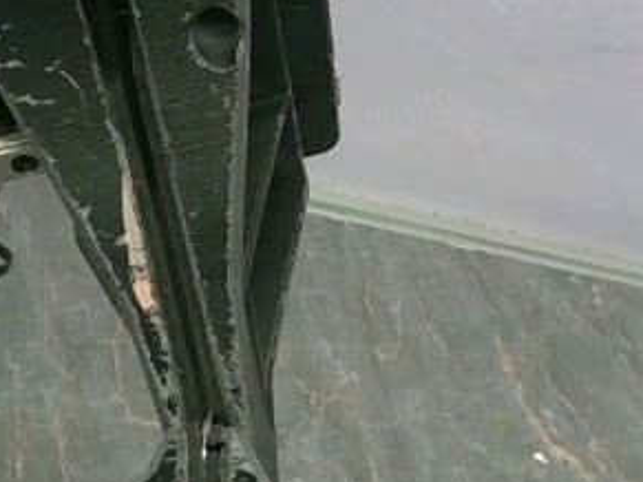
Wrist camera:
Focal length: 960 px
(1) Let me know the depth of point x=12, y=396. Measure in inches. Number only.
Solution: 20.8
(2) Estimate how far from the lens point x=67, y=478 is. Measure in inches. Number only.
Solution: 20.0
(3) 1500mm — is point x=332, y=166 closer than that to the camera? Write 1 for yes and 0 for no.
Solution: 1
